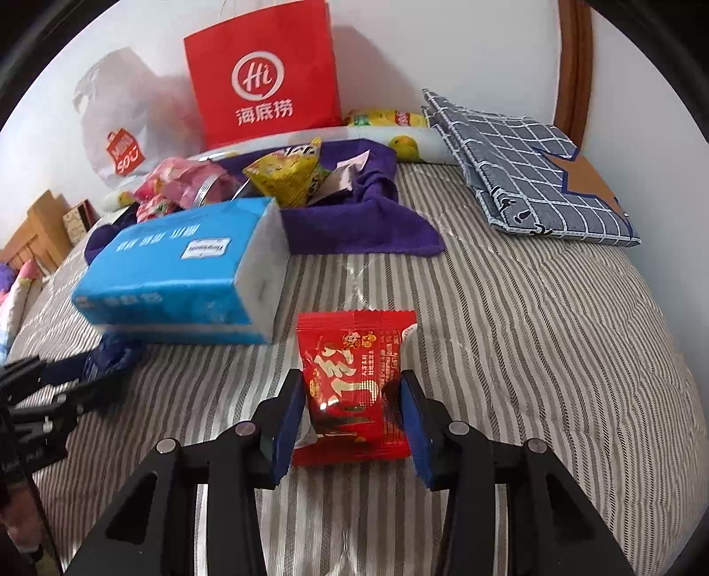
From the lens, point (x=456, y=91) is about 36 centimetres away.
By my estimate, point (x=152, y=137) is 30 centimetres from the camera.
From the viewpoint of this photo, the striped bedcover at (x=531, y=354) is 14 centimetres away.
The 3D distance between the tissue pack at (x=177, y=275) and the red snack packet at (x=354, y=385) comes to 10 centimetres.
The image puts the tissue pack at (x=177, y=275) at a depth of 12 centimetres.
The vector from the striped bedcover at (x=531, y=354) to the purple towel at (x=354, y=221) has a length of 15 centimetres.
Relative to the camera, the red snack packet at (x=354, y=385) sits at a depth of 10 centimetres.
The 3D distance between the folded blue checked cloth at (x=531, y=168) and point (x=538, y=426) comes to 31 centimetres.
